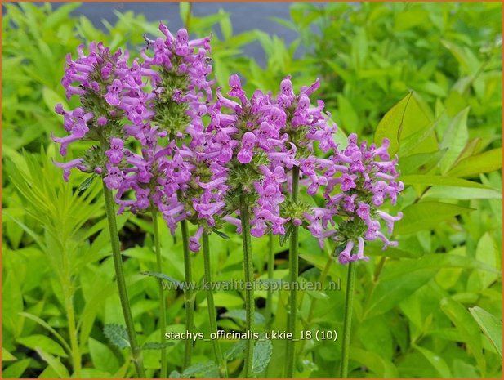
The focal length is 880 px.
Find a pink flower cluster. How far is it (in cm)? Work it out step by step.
Position in the image: (220, 149)
Edges: (63, 82), (399, 215)
Size in pixels = √((399 - 63)² + (215 - 82)²) = 361 px
Real size ≈ 18.8 cm
Depth = focal length · real size / size in pixels = 880 · 18.8 / 361 = 45.8 cm
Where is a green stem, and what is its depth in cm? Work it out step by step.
Position in the image: (293, 283)
Edges: (290, 377), (295, 166)
Size in pixels = √((295 - 290)² + (377 - 166)²) = 211 px
Real size ≈ 11.6 cm
Depth = focal length · real size / size in pixels = 880 · 11.6 / 211 = 48.4 cm
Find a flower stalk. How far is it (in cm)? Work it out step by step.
Position in the image: (122, 281)
Edges: (103, 181), (140, 377)
Size in pixels = √((140 - 103)² + (377 - 181)²) = 199 px
Real size ≈ 11.0 cm
Depth = focal length · real size / size in pixels = 880 · 11.0 / 199 = 48.6 cm
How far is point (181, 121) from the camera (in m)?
0.466
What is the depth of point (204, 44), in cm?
47.3
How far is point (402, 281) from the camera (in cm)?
59.0
